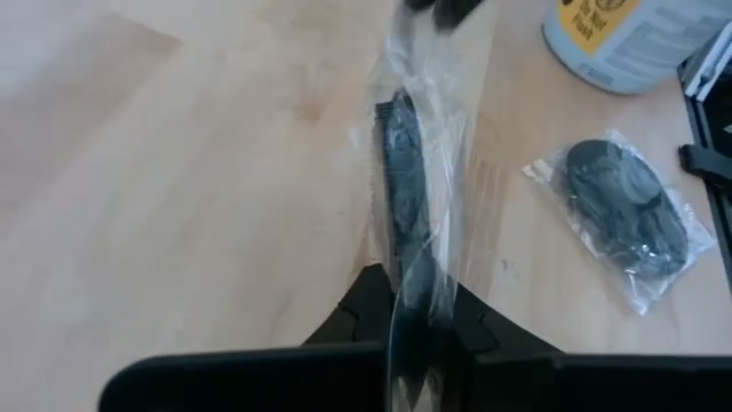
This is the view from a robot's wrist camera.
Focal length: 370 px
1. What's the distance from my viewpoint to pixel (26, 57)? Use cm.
18.8
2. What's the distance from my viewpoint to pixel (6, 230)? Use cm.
15.0
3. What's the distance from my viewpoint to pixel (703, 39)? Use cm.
25.9
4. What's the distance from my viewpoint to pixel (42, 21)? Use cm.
20.1
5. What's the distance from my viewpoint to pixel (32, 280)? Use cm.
14.4
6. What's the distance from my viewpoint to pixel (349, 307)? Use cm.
7.6
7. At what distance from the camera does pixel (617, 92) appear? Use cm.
29.9
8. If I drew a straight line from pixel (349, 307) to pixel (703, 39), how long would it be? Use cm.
33.3
